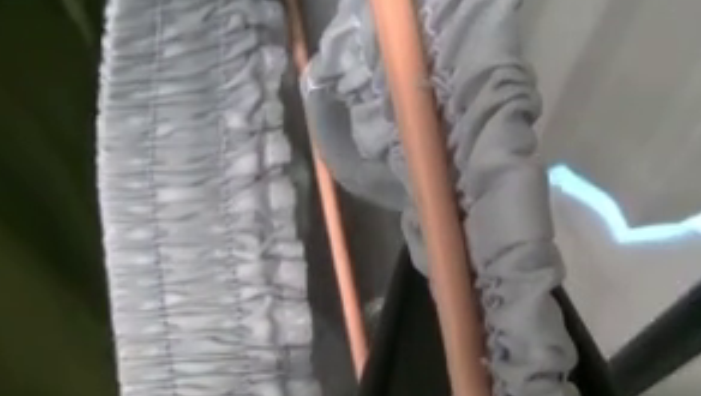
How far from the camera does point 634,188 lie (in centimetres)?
124.5

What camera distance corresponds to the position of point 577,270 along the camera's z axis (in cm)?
126.2

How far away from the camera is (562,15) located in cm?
94.9

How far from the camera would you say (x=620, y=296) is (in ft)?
4.12

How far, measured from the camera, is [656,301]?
125.0 cm
